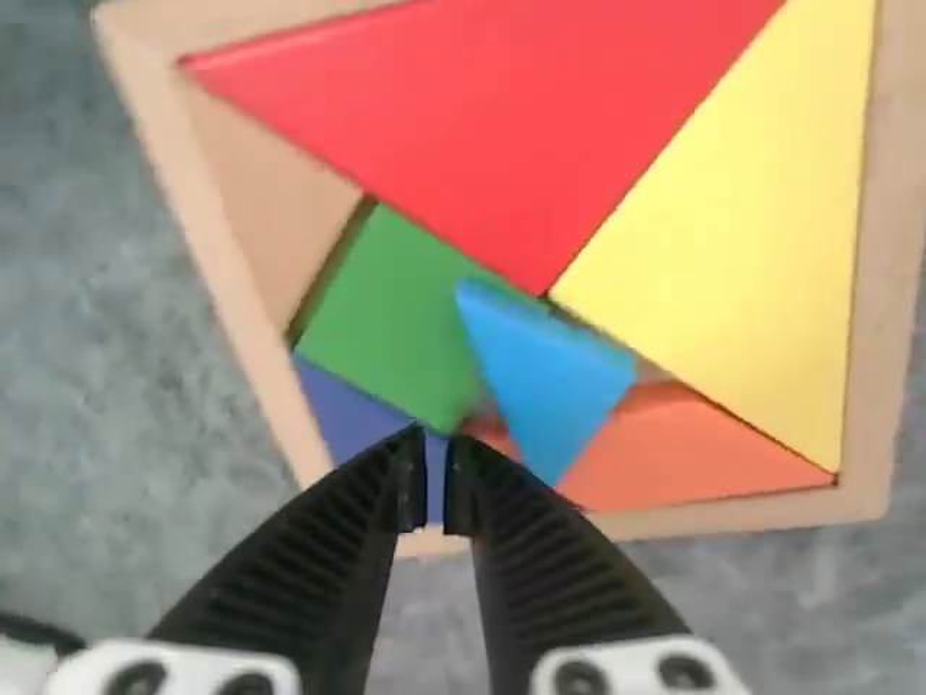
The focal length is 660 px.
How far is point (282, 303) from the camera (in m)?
0.127
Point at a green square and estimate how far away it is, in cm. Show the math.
Position in the image: (384, 326)
Edges: (326, 273), (477, 359)
Apparent size = √((477 - 326)² + (359 - 273)²) = 174 px
Physical size ≈ 3.3 cm
Depth = focal length · physical size / apparent size = 660 · 3.3 / 174 = 12.5 cm
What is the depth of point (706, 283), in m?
0.114
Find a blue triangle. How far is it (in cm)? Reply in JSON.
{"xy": [543, 382], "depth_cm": 12.2}
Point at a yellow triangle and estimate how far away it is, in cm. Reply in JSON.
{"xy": [738, 277], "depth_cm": 11.3}
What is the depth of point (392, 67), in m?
0.100
